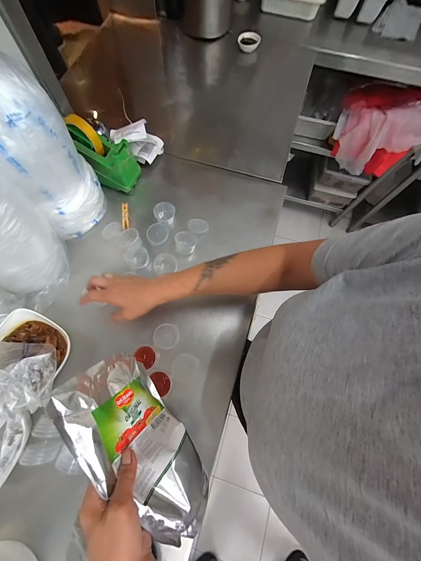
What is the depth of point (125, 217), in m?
0.507
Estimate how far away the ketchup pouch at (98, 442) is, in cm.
28.1
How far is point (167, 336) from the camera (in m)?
0.408
